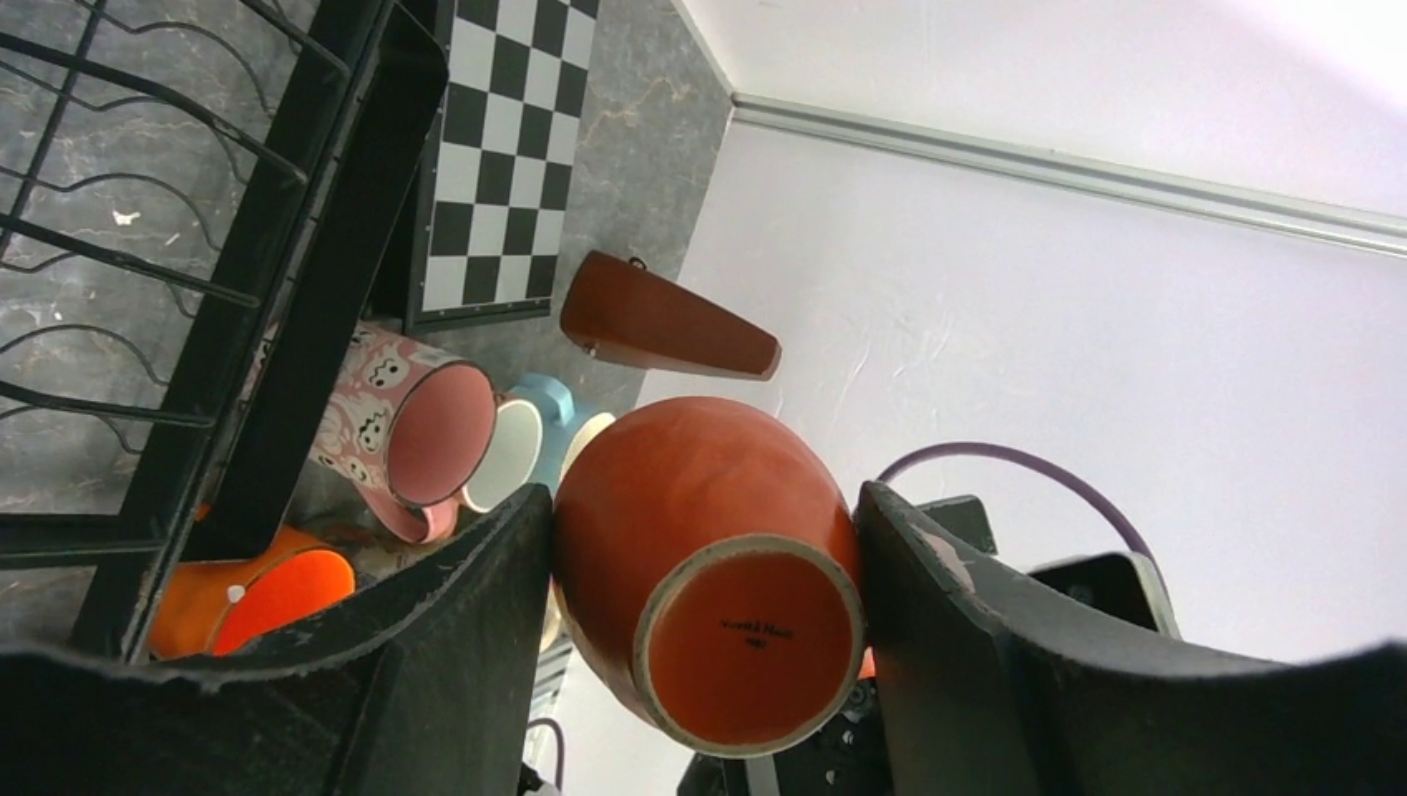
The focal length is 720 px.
- For the orange cup at (705,548) and the pink cup at (407,418) to be equally far from the camera by moving only the orange cup at (705,548), should the orange cup at (705,548) go away from the camera or toward the camera?
- away from the camera
- If the pink cup at (407,418) slid into the orange cup at (705,548), which way would the orange cup at (705,548) get knocked from the camera's view, left or right?
- right
- Pulled directly away from the camera, would the orange cup at (705,548) lead the way ahead of the pink cup at (407,418)?
- no
- Turn this picture through a half turn: is the dish rack at (221,120) then on the right or left of it?
- right
- If you faced the camera, which of your ears, left or right, would be farther from the dish rack at (221,120)?
- left
